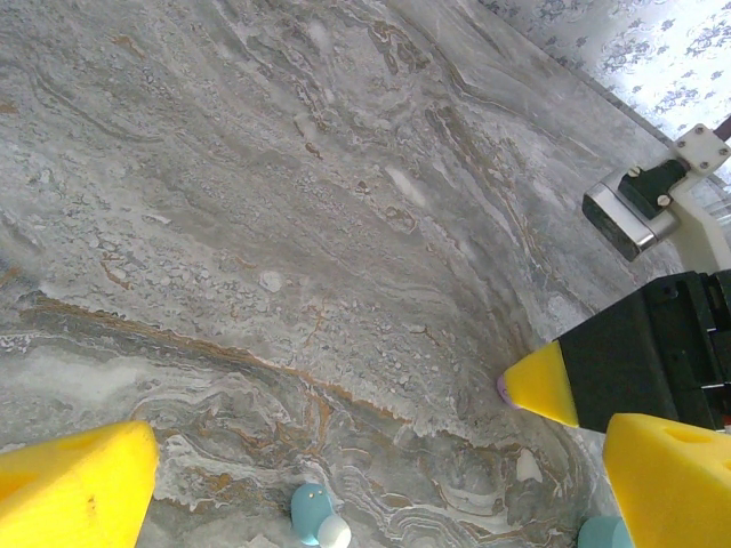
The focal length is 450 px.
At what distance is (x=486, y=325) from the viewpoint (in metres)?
0.275

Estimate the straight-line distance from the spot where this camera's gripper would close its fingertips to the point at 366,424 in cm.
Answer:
11.9

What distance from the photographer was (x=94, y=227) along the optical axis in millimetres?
171

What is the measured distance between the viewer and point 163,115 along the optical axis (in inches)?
8.00

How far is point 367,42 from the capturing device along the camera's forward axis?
12.07 inches

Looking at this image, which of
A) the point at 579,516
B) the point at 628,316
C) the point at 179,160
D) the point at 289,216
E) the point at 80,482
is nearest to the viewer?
the point at 80,482

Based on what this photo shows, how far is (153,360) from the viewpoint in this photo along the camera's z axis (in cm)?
16.7

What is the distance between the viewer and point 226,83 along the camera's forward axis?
0.750ft

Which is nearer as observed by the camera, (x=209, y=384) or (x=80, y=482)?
(x=80, y=482)

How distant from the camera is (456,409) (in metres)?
0.240

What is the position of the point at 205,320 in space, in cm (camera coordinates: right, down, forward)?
(-6.8, 1.9, 18.2)

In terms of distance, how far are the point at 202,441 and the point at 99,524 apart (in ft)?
0.308

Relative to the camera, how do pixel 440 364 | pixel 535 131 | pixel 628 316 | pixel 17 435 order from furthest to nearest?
1. pixel 535 131
2. pixel 440 364
3. pixel 628 316
4. pixel 17 435

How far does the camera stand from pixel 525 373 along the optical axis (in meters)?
0.198

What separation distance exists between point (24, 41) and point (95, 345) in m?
0.129

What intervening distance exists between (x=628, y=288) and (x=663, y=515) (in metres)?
0.368

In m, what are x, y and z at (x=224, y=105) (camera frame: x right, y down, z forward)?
(-0.073, -0.085, 0.223)

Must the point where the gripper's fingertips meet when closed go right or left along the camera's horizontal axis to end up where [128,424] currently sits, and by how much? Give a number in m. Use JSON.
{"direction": "left", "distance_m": 0.049}

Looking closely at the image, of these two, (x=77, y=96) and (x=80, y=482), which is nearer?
(x=80, y=482)

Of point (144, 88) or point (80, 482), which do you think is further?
point (144, 88)

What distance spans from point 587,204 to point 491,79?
7.86 inches

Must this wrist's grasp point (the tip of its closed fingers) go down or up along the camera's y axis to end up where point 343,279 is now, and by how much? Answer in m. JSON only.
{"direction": "up", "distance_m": 0.033}

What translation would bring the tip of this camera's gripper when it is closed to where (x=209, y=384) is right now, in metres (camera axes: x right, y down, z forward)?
(-0.065, 0.008, 0.082)

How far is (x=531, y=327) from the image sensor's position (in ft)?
0.985

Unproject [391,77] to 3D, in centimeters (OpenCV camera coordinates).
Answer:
(1.4, -13.7, 30.8)

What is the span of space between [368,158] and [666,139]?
56.3cm

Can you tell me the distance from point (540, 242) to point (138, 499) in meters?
0.316
